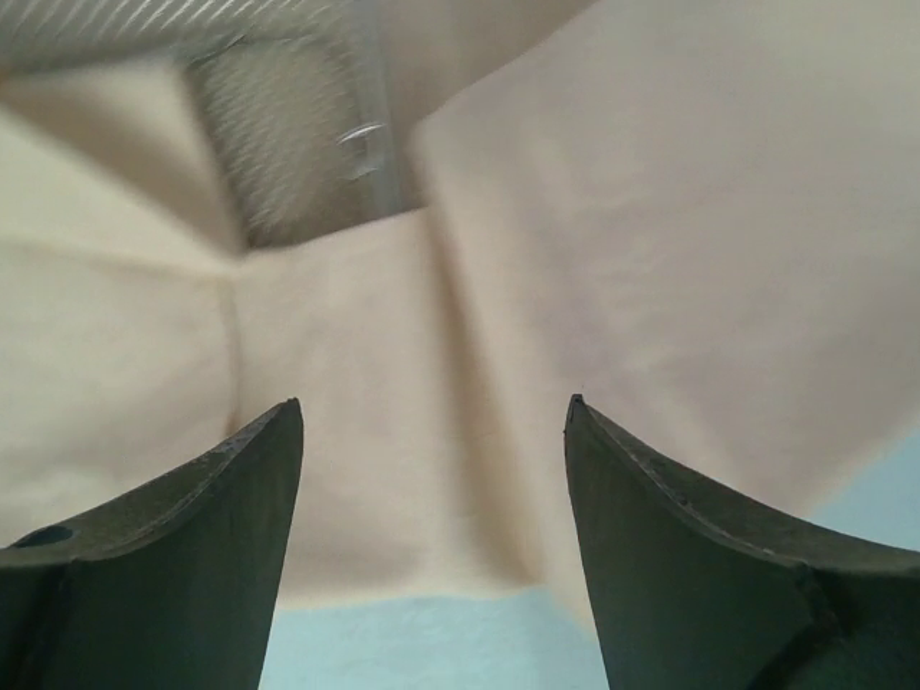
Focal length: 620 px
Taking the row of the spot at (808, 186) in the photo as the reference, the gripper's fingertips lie below it.
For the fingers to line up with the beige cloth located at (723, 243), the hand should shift 13.6 cm to the right.
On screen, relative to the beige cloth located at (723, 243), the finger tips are lower.
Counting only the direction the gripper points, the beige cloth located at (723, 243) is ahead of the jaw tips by 13.8 cm.
